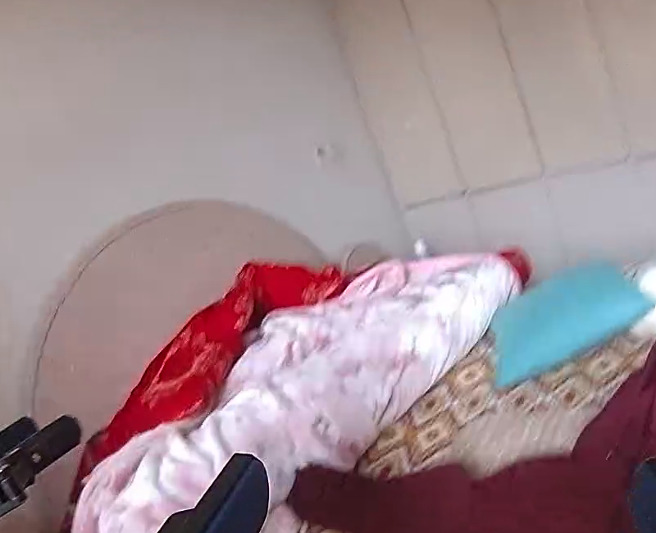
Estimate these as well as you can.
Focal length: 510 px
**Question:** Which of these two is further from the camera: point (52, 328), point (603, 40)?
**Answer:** point (603, 40)

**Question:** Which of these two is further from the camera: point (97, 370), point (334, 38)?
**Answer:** point (334, 38)

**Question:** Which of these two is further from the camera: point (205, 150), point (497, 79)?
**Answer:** point (497, 79)

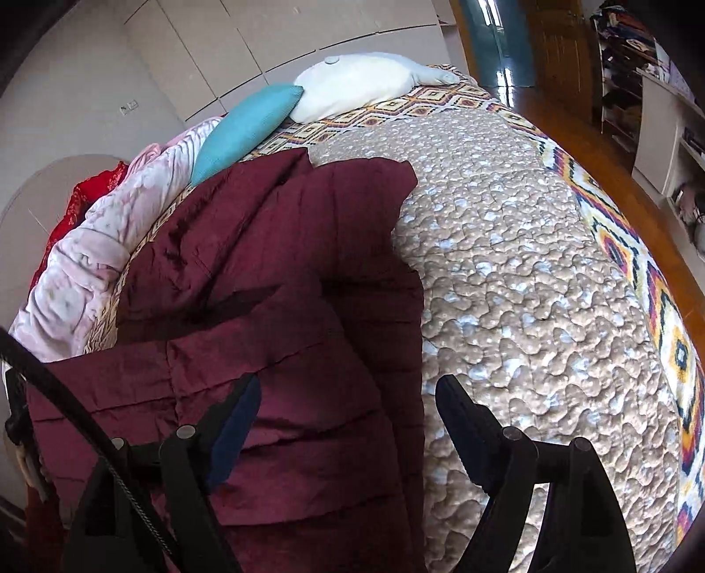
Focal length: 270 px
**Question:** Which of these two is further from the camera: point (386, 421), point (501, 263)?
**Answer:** point (501, 263)

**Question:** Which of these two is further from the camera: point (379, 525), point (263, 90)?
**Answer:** point (263, 90)

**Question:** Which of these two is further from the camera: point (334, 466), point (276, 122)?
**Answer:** point (276, 122)

